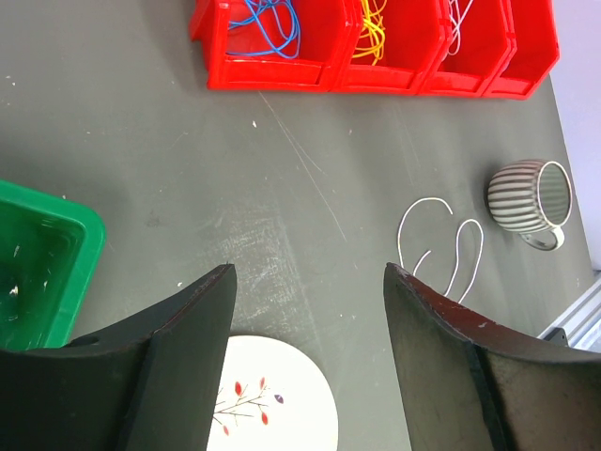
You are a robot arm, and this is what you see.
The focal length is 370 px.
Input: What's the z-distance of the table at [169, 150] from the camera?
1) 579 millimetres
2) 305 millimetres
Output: 2)
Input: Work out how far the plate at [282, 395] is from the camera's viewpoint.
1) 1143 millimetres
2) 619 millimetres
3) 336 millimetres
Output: 3)
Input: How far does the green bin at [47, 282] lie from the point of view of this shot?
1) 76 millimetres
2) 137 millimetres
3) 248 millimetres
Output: 3)
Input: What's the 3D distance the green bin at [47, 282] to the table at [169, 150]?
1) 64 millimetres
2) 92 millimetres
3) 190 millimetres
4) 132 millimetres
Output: 4)
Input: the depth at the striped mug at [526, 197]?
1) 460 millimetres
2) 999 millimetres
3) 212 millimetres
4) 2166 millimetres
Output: 1)
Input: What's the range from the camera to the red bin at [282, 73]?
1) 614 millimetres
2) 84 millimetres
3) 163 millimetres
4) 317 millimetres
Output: 4)
